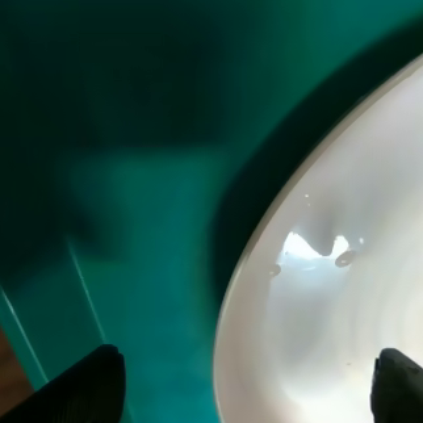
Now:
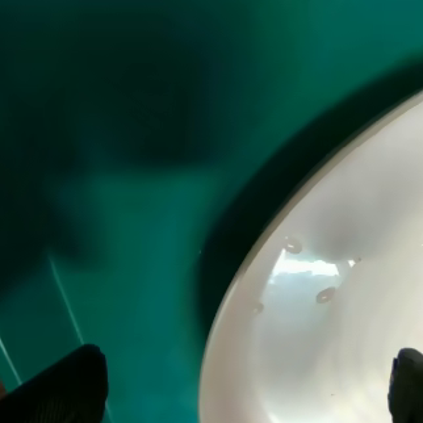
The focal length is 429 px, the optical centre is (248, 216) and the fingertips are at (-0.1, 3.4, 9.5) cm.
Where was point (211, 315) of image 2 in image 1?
[221, 295]
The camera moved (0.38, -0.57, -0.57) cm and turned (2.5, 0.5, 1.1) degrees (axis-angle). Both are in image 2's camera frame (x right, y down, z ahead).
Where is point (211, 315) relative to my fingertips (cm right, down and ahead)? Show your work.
In image 1: (221, 295)
Lens distortion: small
With the camera's turn undone = (221, 295) rotated by (-2.5, -0.5, -1.1) degrees = (219, 315)
Parallax in x = 219 - 211 = 8 px, too small to triangulate
Depth ≈ 12.5 cm
Right of the camera = (x - centre x) * depth / focal length = (211 - 248) * 12.5 / 429 = -1.1 cm
Down from the camera = (y - centre y) * depth / focal length = (315 - 216) * 12.5 / 429 = 2.9 cm
From the fingertips = (right, down, depth) - fingertips = (-1.1, 2.9, 12.5) - (-0.1, 3.4, 9.5) = (-1.0, -0.5, 3.0) cm
Is that point where the fingertips would close? no
